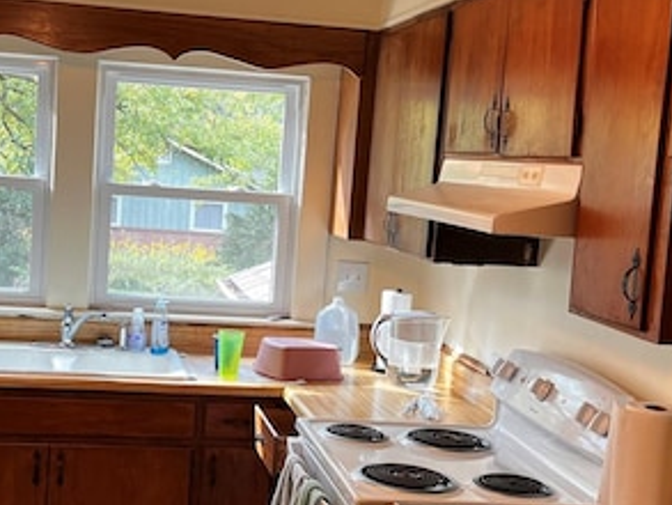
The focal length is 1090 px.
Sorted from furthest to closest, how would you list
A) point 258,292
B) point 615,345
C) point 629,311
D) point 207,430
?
point 258,292
point 207,430
point 615,345
point 629,311

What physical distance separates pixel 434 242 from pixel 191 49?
129cm

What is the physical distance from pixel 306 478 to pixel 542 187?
86cm

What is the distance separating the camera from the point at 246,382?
348cm

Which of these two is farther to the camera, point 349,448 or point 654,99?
point 349,448

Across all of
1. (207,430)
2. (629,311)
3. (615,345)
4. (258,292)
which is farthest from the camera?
(258,292)

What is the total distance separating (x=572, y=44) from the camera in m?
2.42

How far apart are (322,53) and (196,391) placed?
1313 mm

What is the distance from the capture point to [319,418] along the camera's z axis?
116 inches

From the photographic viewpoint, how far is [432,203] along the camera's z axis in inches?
106

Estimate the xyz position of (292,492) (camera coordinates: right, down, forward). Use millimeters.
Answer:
(-106, 585, 2632)

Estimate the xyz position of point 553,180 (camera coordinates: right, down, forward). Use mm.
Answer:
(463, -153, 2410)

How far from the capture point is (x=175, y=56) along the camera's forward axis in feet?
12.5

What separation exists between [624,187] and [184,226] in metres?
2.23

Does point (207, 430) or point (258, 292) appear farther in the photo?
point (258, 292)

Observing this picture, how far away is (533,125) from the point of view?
2.57 m

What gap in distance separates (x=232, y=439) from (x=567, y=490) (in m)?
1.28

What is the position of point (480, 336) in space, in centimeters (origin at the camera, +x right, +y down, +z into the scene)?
(45, 26, 345)

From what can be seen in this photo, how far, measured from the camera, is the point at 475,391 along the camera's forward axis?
3.41 metres

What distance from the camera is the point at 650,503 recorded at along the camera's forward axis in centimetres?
213

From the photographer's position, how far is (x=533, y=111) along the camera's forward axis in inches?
101

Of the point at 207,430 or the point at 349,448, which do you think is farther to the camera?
the point at 207,430

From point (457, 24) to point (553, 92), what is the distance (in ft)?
2.39
